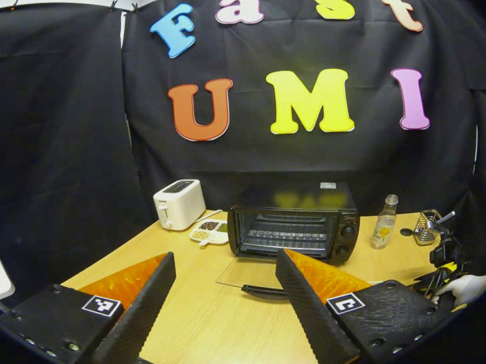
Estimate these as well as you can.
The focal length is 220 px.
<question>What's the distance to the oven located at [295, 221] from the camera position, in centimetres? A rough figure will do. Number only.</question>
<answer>67</answer>
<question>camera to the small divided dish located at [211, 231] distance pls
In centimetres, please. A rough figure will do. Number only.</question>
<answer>69</answer>
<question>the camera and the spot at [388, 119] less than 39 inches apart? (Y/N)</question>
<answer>Y</answer>
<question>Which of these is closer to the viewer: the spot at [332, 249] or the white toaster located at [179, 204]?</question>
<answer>spot at [332, 249]</answer>
